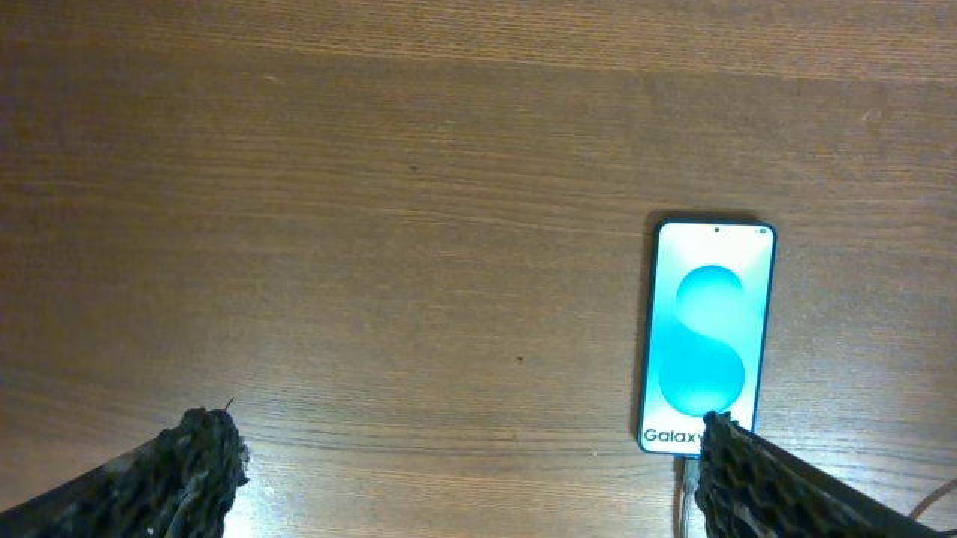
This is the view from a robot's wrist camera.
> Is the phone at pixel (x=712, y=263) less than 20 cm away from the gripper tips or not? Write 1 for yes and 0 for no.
0
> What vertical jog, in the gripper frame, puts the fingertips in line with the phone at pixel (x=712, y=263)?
down by 6.2 cm
